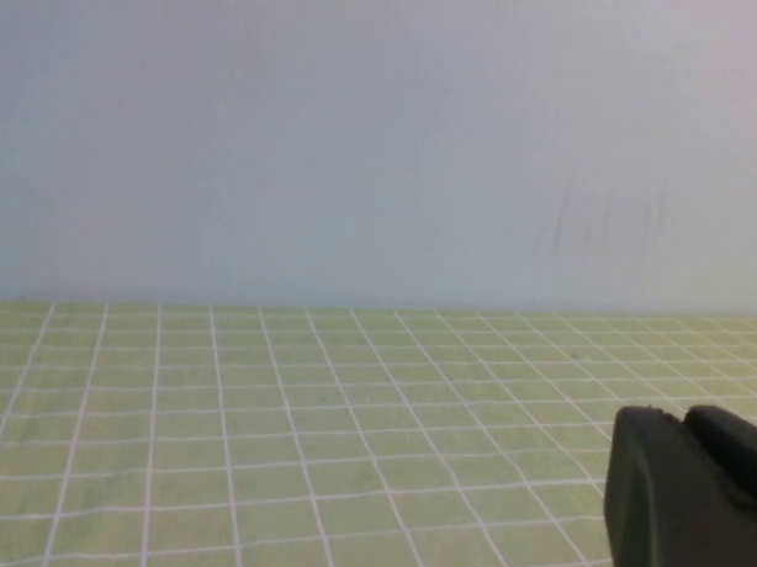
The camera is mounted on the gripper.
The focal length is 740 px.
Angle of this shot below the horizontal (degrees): 17°
